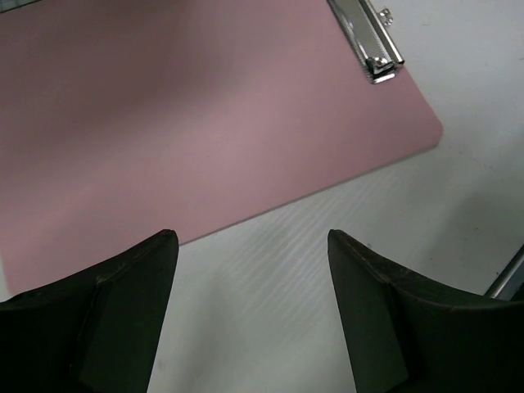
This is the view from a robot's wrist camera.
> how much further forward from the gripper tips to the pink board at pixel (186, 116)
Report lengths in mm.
109 millimetres
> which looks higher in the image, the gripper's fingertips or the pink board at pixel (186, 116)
the pink board at pixel (186, 116)
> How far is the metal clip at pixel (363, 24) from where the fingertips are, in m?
0.200 metres
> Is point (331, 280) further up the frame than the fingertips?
no
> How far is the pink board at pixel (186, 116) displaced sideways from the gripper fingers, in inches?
2.0 inches left
